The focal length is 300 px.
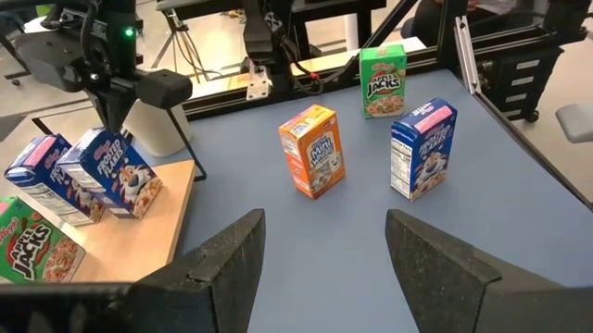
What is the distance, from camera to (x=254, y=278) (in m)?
0.090

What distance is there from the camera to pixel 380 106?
1.803 ft

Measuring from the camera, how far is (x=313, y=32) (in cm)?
261.7

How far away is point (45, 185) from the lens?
380 mm

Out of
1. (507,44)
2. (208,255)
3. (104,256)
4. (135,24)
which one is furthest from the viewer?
(507,44)

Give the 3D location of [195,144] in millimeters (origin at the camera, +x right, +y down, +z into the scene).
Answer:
(-211, -50, 614)

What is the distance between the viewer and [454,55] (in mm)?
612

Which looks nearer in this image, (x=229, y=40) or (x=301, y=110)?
(x=301, y=110)

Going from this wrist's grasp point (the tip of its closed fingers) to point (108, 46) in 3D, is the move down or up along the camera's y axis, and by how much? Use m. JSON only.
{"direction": "up", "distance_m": 0.145}

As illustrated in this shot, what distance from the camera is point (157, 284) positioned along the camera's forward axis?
5.6 centimetres

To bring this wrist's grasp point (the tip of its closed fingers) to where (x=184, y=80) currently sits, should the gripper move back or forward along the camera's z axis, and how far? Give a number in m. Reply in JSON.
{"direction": "forward", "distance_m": 0.239}

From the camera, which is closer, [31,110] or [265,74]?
[265,74]

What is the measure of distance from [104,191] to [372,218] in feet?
1.167

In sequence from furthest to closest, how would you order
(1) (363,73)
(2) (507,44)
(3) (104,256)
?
(2) (507,44)
(1) (363,73)
(3) (104,256)

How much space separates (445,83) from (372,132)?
20.7 cm

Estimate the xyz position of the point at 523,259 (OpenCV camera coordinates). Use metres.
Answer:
(0.259, 0.104, 0.341)

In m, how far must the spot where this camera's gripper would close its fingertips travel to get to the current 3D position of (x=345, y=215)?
0.327

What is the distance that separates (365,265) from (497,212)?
0.188 metres

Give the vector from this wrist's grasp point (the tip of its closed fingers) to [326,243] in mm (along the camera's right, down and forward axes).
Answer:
(27, 81, 293)

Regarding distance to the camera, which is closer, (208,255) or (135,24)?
(208,255)

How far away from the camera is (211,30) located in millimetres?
3355

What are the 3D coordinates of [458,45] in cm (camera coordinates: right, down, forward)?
(30.8, -23.9, 57.6)

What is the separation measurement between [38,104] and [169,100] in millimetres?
3560

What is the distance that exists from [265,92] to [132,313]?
664 millimetres

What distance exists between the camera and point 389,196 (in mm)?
437

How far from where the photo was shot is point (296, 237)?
1.370 ft

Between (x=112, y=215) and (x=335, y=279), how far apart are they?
34.7cm
